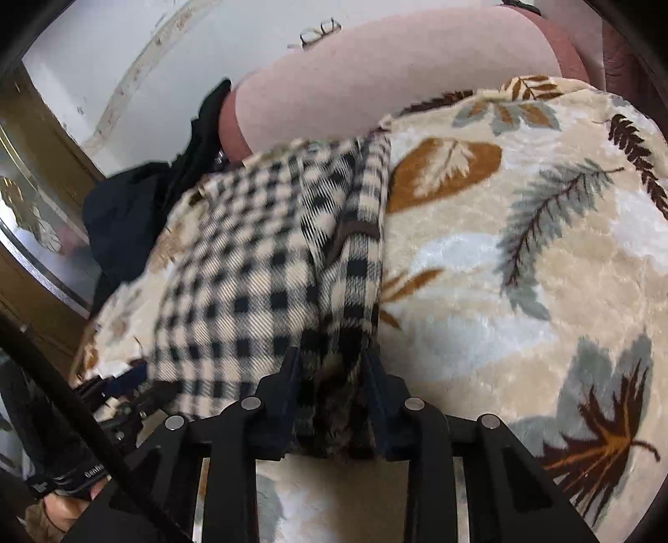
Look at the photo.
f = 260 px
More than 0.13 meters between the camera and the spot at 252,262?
Yes.
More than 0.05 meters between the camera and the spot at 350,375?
Yes.
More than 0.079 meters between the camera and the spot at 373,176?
Yes.
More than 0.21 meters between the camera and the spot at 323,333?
No.
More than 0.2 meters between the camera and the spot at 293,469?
No.
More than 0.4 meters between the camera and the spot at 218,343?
No.
